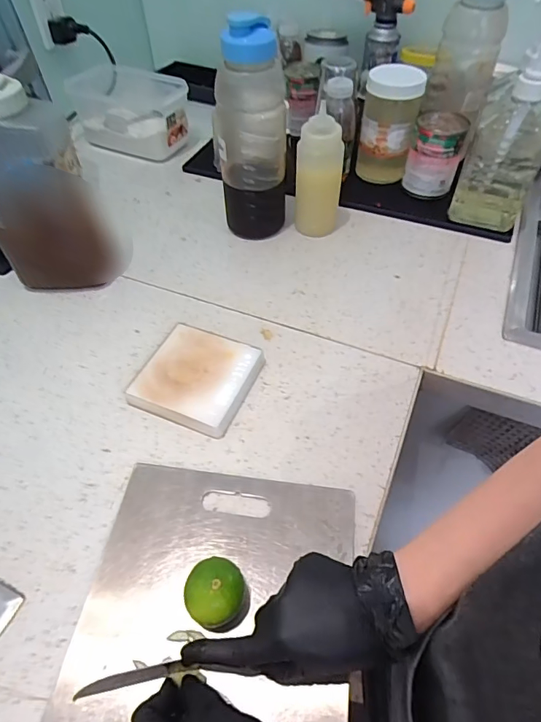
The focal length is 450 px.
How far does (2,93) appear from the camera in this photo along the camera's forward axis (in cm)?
45.8

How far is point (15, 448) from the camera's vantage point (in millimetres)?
482

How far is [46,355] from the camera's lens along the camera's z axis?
1.831 feet

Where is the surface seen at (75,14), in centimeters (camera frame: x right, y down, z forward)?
(-47.2, -83.7, 108.7)

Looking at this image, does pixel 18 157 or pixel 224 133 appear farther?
pixel 224 133

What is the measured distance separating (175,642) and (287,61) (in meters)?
0.939

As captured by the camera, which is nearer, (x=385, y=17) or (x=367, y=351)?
(x=367, y=351)

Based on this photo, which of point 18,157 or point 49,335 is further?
point 49,335

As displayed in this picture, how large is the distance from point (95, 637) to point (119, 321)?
1.198 ft

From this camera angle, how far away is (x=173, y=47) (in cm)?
100.1

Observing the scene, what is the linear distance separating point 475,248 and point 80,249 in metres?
0.578

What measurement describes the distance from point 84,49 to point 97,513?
32.82 inches

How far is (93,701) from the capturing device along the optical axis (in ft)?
1.138

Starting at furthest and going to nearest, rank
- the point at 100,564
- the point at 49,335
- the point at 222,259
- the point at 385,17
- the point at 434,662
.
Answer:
the point at 385,17, the point at 222,259, the point at 49,335, the point at 100,564, the point at 434,662

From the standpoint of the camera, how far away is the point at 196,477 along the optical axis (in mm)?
463

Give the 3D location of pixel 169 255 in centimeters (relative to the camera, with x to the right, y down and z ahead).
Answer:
(-15.3, -16.0, 68.2)

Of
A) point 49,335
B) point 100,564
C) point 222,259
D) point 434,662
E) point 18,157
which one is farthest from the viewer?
point 222,259

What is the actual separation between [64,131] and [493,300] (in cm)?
58.2

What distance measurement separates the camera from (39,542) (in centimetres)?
42.3

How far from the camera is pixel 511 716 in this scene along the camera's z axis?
223 millimetres

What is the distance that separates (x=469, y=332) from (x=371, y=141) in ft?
1.186

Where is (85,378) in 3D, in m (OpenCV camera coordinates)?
(-0.223, 0.021, 0.541)

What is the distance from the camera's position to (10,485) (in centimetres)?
45.7
